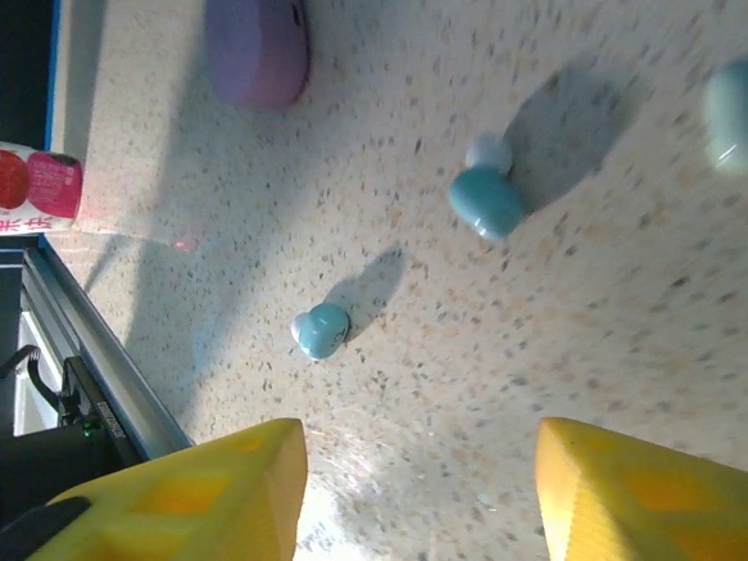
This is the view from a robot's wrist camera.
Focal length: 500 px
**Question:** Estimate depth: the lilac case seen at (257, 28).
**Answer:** 177 millimetres

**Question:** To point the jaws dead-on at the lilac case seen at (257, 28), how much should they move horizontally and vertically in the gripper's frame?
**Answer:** 57 millimetres to the left / 67 millimetres up

